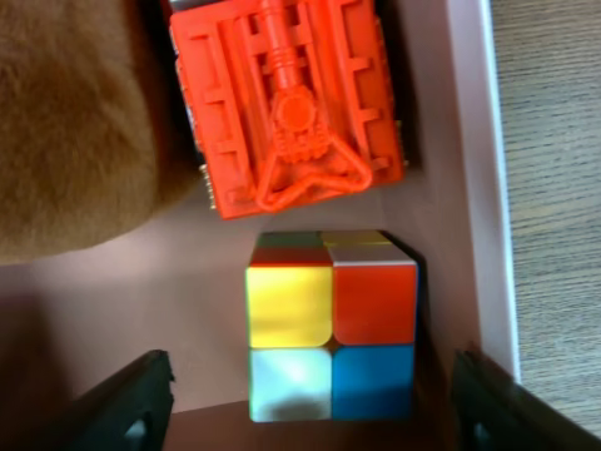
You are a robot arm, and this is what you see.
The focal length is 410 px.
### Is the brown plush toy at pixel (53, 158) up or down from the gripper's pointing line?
up

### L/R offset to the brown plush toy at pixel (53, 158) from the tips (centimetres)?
5.6 centimetres left

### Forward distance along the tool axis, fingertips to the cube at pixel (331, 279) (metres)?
0.024 metres

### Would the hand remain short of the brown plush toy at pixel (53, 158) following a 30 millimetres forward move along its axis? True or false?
false

